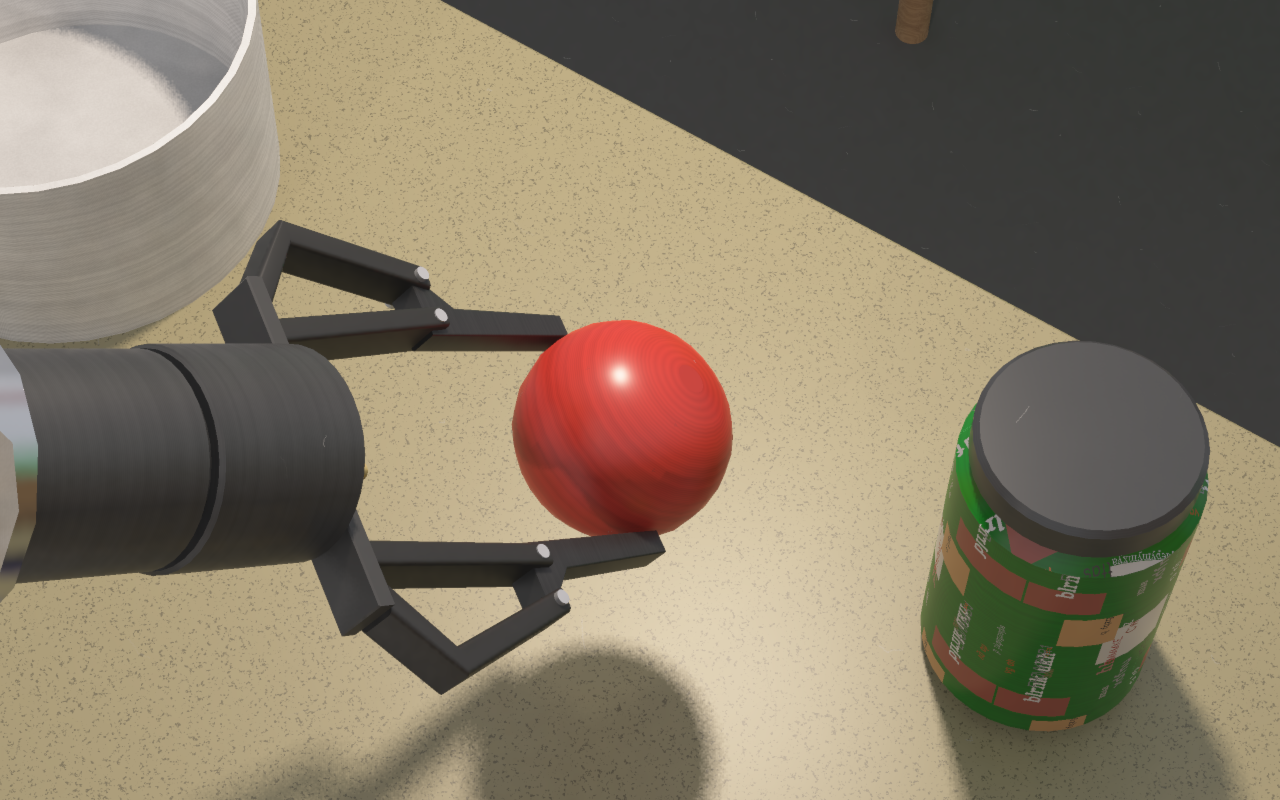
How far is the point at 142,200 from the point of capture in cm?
86.2

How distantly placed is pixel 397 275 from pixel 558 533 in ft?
0.599

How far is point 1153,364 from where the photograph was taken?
2.459 feet

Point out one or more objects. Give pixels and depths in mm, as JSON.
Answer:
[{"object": "jar", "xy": [1063, 533], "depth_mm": 717}]

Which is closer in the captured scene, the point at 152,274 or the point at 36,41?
the point at 152,274

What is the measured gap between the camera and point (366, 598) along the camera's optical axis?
25.00 inches

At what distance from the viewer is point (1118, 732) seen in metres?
0.826

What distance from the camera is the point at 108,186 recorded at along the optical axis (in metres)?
0.846

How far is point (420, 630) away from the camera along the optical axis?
0.640m

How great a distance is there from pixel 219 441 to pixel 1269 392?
134.9 cm

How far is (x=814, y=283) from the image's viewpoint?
36.72 inches

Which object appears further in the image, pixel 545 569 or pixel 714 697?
pixel 714 697

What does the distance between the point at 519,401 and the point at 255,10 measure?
9.00 inches

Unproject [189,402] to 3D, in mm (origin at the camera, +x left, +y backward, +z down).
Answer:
(113, -594, 1)

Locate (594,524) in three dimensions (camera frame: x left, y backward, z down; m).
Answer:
(0.014, -0.735, 0.039)

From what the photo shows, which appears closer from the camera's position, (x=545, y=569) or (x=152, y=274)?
(x=545, y=569)

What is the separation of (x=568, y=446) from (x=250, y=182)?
25.3cm

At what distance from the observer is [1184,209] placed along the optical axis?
6.264 feet
